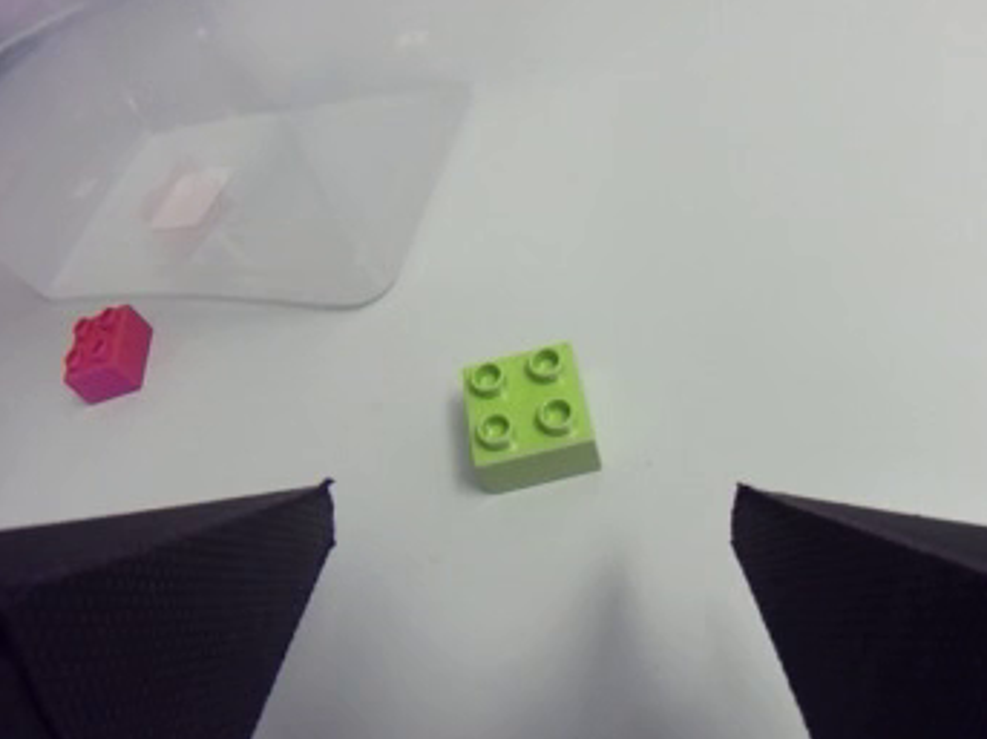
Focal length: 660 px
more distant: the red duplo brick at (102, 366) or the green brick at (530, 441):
the red duplo brick
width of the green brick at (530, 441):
31mm
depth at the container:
150mm
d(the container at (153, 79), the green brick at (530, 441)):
145mm
